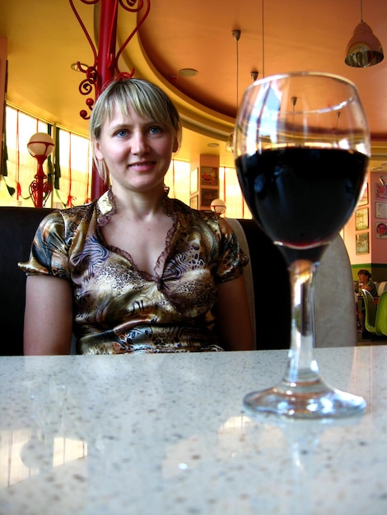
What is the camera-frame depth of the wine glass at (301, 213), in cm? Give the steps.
Edge pixels: (301, 71), (301, 418)
Real span across the view ≈ 24.2 cm
Apparent span = 418 - 71 = 347 px
Focal length ≈ 560 px
Depth = focal length * real span / apparent span = 560 * 24.2 / 347 = 39.1 cm
